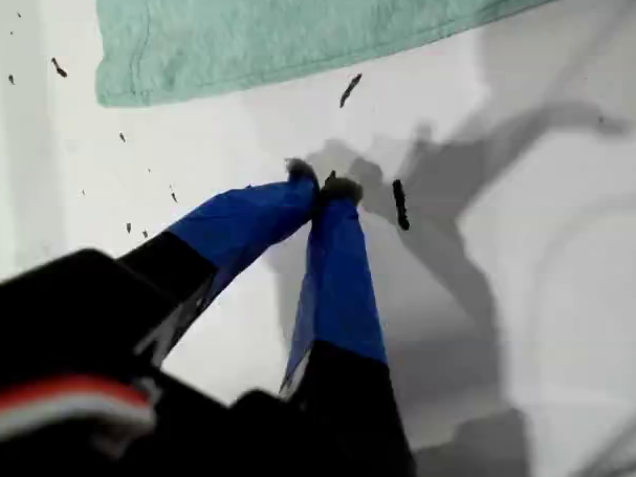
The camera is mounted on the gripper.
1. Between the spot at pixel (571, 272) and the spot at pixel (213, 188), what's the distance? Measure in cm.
13.6
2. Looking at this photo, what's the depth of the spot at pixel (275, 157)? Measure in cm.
19.4
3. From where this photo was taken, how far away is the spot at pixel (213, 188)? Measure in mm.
213
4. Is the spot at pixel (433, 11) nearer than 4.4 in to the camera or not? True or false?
False
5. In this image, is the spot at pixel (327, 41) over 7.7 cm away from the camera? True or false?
True
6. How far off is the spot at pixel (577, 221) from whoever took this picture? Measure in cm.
14.7
